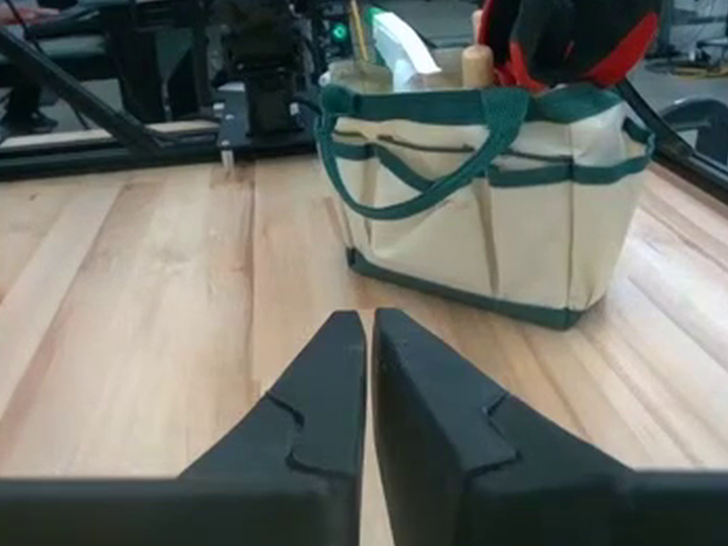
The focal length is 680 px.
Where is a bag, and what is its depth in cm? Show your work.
Location: (484, 176)
Edge pixels: (317, 135), (629, 223)
Apparent span = √((629 - 317)² + (223 - 135)²) = 324 px
True span ≈ 18.9 cm
Distance = focal length × true span / apparent span = 680 × 18.9 / 324 = 39.7 cm
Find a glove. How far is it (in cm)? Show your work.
Location: (586, 26)
Edge pixels: (514, 26), (660, 13)
Apparent span = √((660 - 514)² + (26 - 13)²) = 147 px
True span ≈ 7.2 cm
Distance = focal length × true span / apparent span = 680 × 7.2 / 147 = 33.3 cm
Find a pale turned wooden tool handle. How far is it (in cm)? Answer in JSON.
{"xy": [480, 59], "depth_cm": 36.5}
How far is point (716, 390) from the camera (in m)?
0.349
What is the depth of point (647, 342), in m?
0.390
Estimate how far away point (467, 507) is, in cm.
6.2
